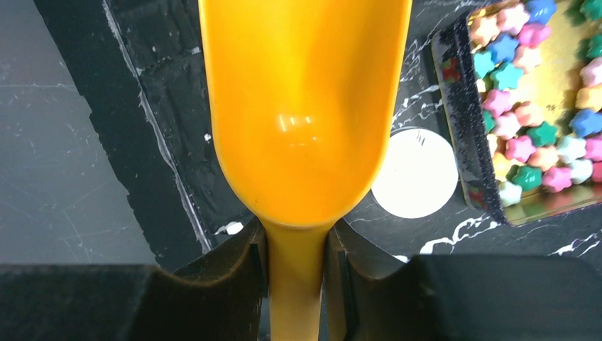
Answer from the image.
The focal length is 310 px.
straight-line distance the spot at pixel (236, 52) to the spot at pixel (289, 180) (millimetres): 49
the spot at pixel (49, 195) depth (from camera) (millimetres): 292
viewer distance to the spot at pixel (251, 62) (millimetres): 111
